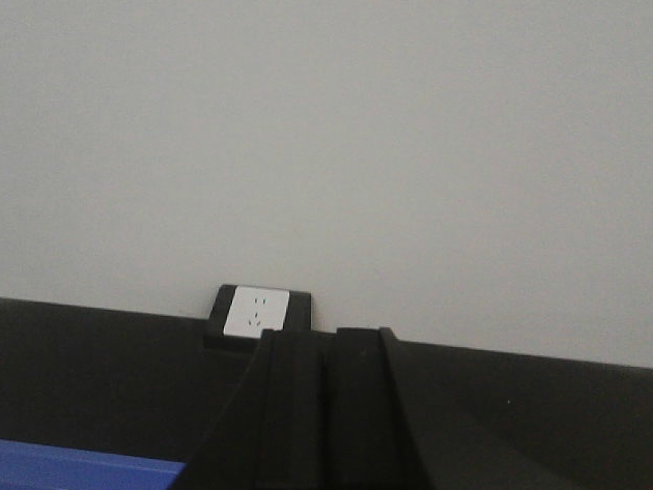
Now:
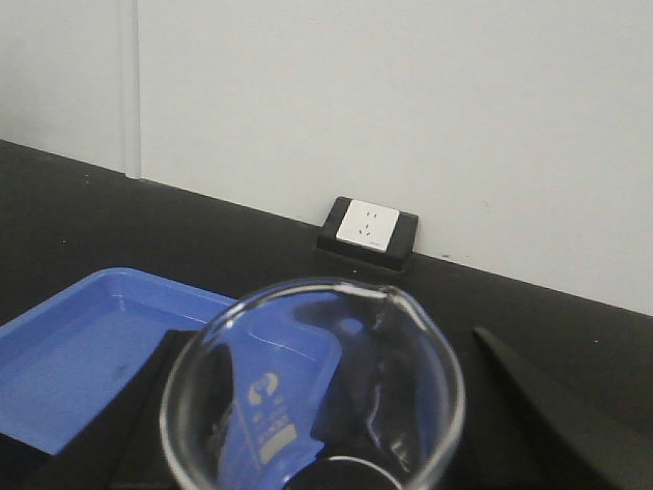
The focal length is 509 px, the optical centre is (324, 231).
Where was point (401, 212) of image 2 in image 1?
[292, 292]
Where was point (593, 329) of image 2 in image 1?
[502, 388]
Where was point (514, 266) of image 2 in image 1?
[415, 329]
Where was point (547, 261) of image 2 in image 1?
[446, 319]
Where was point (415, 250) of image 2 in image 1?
[313, 328]
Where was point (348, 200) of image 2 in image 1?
[233, 288]
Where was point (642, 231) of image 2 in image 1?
[528, 276]
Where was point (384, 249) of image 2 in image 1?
hidden
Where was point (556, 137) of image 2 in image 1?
[430, 195]
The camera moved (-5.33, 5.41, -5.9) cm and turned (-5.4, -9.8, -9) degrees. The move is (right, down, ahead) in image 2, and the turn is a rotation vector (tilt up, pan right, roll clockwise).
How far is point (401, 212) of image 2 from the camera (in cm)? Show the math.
Match in image 1: (292, 292)
Lens distortion: small
Without the rotation = (292, 292) rotated by (5.4, 9.8, 9) degrees = (374, 245)
Disparity in y = 245 - 212 = 33 px
Pixels from centre = 245 - 231 = 14 px
Depth = (focal length * move down - pixels from centre * move ahead) / disparity = (509 * 5.41 - 14 * (-5.9)) / 33 = (2753.69 - (-82.6)) / 33 = 2836.29 / 33 = 85.9 cm
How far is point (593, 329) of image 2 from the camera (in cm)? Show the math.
Match in image 1: (502, 388)
Lens distortion: small
Without the rotation = (502, 388) rotated by (5.4, 9.8, 9) degrees = (575, 380)
Disparity in y = 380 - 329 = 51 px
Pixels from centre = 380 - 231 = 149 px
Depth = (focal length * move down - pixels from centre * move ahead) / disparity = (509 * 5.41 - 149 * (-5.9)) / 51 = (2753.69 - (-879.1)) / 51 = 3632.79 / 51 = 71.2 cm
